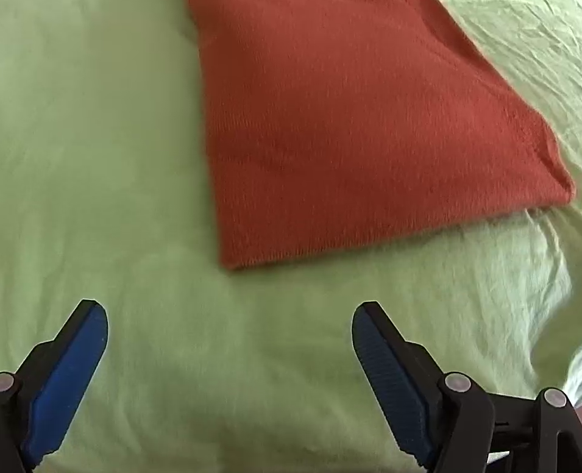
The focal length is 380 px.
The z-distance from the camera to point (x=129, y=177) is 189 millimeters.
Of the pair point (x=142, y=77) and point (x=329, y=220), the one farther out is point (x=142, y=77).
Point (x=267, y=183) sits 174 millimeters from the camera.
Point (x=203, y=19) has a depth from the camera of 241 millimeters.
The distance between the lens and point (x=131, y=433) is 130 millimeters.
Relative to the camera, point (x=350, y=268) sits at a depth of 184 millimeters.
Taking depth into account, point (x=203, y=19) and point (x=131, y=433) are 268 millimeters apart.
